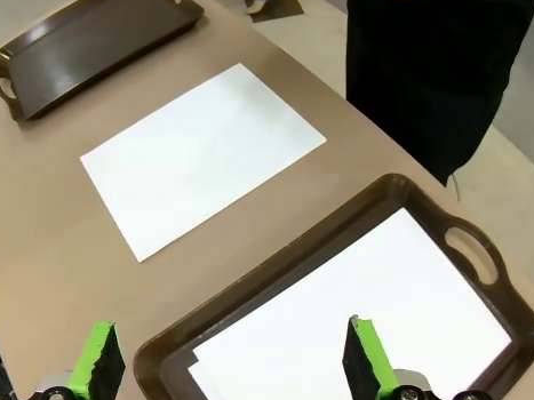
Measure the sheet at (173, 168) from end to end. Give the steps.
True span: about 29.3 cm
Opposite edges: (109, 210), (281, 101)
Apparent span = sqrt((281 - 109)^2 + (210 - 101)^2) = 204 px
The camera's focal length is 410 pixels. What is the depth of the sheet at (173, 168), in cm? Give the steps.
Distance from the camera = focal length * true span / apparent span = 410 * 29.3 / 204 = 58.9 cm
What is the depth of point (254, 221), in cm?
50.4
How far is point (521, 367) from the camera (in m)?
0.346
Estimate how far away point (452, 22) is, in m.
0.494
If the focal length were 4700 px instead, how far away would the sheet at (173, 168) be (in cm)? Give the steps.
Distance from the camera = focal length * true span / apparent span = 4700 * 29.3 / 204 = 675.0 cm
